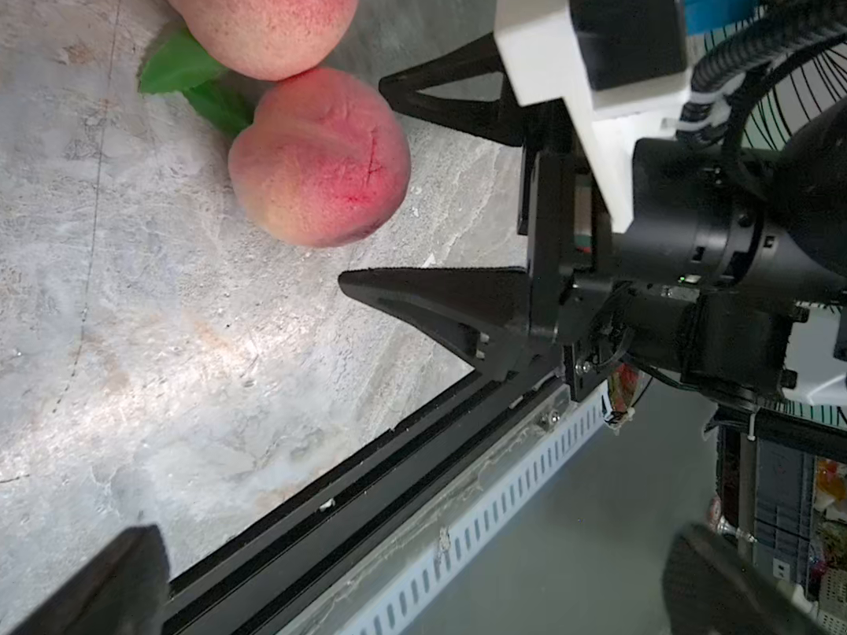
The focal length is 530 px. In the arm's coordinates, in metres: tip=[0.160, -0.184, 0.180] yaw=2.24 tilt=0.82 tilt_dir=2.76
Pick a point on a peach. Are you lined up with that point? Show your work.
Peach: at (323, 153)
Where the gripper would land, going straight down: (125, 346)
Gap right in the picture ≈ 0.055 m
Gap up in the picture ≈ 0.074 m
Picture right, in the arm's axes = (cos(yaw), sin(yaw)) = (cos(2.24), sin(2.24)) = (-0.620, 0.784)
Picture up, in the arm's axes = (-sin(yaw), cos(yaw)) = (-0.784, -0.620)
Move = gap right · picture right + gap up · picture up = 0.055 · (-0.620, 0.784) + 0.074 · (-0.784, -0.620) = (-0.092, -0.003) m
Target = tip + move = (0.160, -0.184) + (-0.092, -0.003) = (0.068, -0.187) m
Distance to move = √((-0.092)² + (-0.003)²) = 0.092 m
Lined up (within 0.02 m)? 0.092 ≥ 0.02, so no
